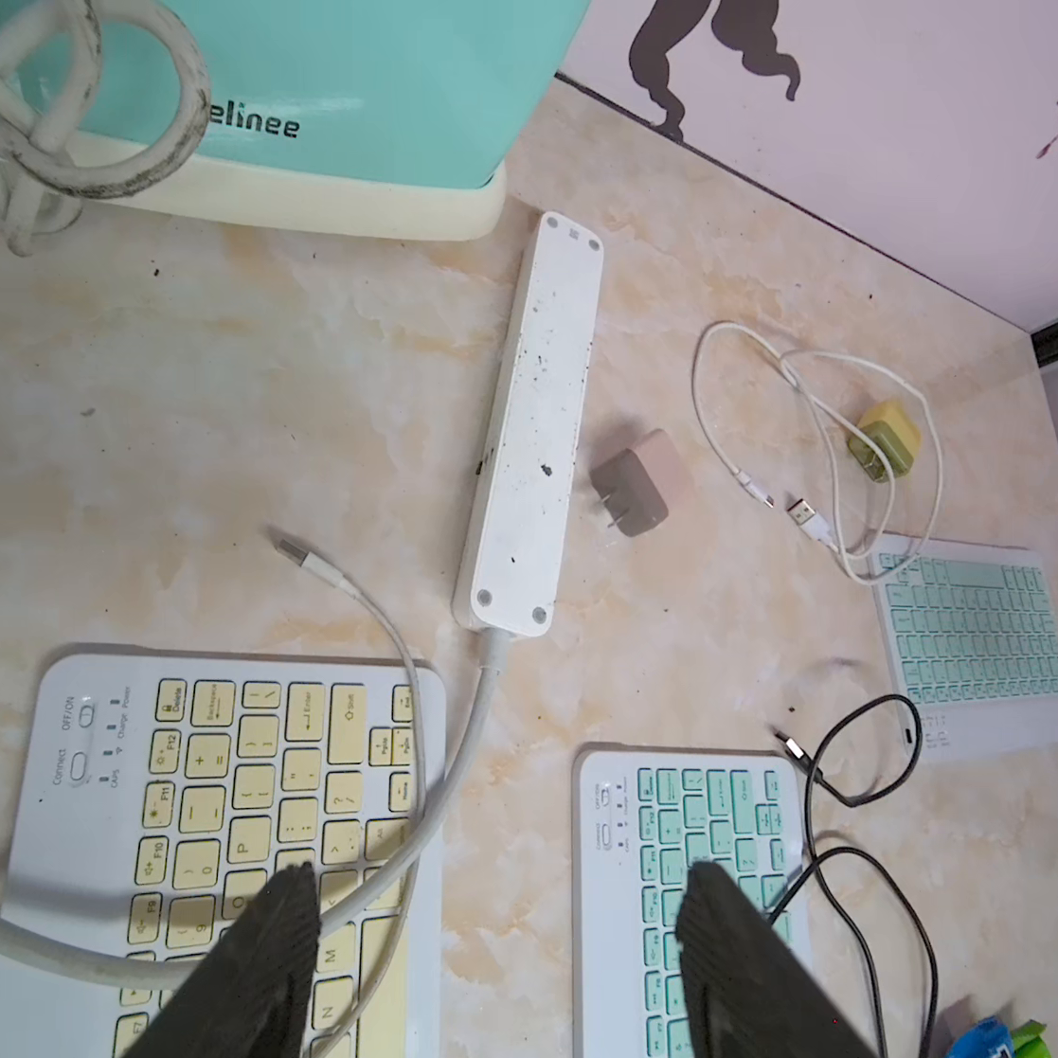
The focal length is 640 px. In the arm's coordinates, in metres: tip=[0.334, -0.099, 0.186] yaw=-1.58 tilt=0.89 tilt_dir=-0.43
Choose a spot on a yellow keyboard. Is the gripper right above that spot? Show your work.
Yellow keyboard: pixel (242, 777)
Going straight down, the gripper lands at: (288, 826)
Error right in the picture: about -0.019 m
Error up in the picture: about 0.017 m
Picture right, in the arm's axes = (cos(yaw), sin(yaw)) = (cos(-1.58), sin(-1.58)) = (-0.009, -1.000)
Picture up, in the arm's axes = (-sin(yaw), cos(yaw)) = (1.000, -0.009)
Move = error right * picture right + error up * picture up = -0.019 * (-0.009, -1.000) + 0.017 * (1.000, -0.009) = (0.017, 0.019) m
New position = tip + move = (0.334, -0.099) + (0.017, 0.019) = (0.351, -0.080) m
Length of the move = sqrt(0.017^2 + 0.019^2) = 0.025 m
Lined up (within 0.02 m)? 0.025 >= 0.02, so no
